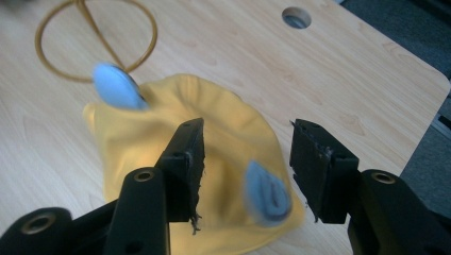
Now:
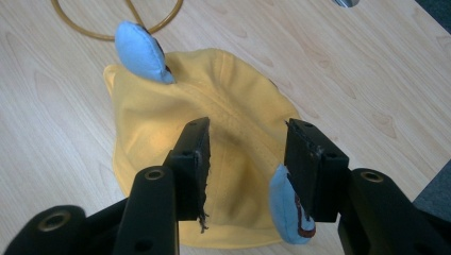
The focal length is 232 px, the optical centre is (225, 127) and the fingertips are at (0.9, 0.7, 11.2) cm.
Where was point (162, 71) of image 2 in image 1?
[138, 101]
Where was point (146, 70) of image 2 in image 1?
[124, 102]
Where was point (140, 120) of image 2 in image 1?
[124, 148]
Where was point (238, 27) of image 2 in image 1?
[208, 56]
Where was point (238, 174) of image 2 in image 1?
[220, 177]
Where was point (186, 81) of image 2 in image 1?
[159, 105]
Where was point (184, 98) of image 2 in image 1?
[160, 120]
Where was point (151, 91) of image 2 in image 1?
[130, 120]
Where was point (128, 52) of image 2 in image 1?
[107, 89]
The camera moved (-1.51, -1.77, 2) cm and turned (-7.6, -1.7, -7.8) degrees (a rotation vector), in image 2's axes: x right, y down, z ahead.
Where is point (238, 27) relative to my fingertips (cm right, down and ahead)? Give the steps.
Same point in image 1: (208, 56)
Lens distortion: small, but the shift is too small to rely on once the turn is undone
Depth by eye ≈ 29.3 cm
Right of the camera = (x - centre x) · depth / focal length = (238 - 225) · 29.3 / 232 = 1.6 cm
Down from the camera = (y - centre y) · depth / focal length = (27 - 127) · 29.3 / 232 = -12.6 cm
From the fingertips = (right, down, depth) - fingertips = (1.6, -12.6, 29.3) - (0.9, 0.7, 11.2) = (0.7, -13.3, 18.1) cm
Between the fingers? no
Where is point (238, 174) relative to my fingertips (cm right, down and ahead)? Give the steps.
Same point in image 1: (220, 177)
Lens distortion: small
Corrected for the turn = (220, 177) rotated by (7.6, 1.7, 7.8) degrees = (222, 145)
Parallax in y = 145 - 174 = -29 px
Pixels from centre = 145 - 127 = 18 px
Depth = (focal length · move down - pixels from centre · move ahead) / parallax = (232 · (-1.77) - 18 · 2) / (-29) = (-410.64 - 36) / (-29) = -446.64 / (-29) = 15.4 cm
Right of the camera = (x - centre x) · depth / focal length = (238 - 225) · 15.4 / 232 = 0.9 cm
Down from the camera = (y - centre y) · depth / focal length = (174 - 127) · 15.4 / 232 = 3.1 cm
From the fingertips = (right, down, depth) - fingertips = (0.9, 3.1, 15.4) - (0.9, 0.7, 11.2) = (0.0, 2.4, 4.2) cm
Between the fingers? no
